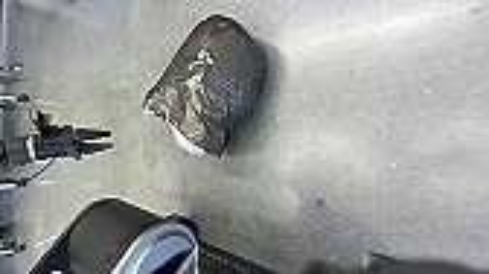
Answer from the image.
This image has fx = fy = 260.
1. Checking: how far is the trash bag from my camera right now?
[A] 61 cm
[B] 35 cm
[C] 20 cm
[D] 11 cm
[A] 61 cm
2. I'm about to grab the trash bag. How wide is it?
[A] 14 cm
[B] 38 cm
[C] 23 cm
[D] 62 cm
[C] 23 cm
